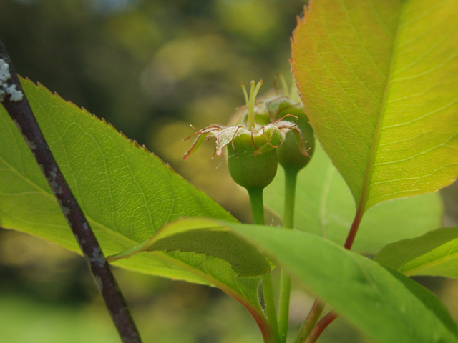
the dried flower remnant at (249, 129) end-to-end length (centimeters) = 1.4
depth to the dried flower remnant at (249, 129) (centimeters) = 7.7
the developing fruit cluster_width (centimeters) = 1.7
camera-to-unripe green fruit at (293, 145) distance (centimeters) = 8.4
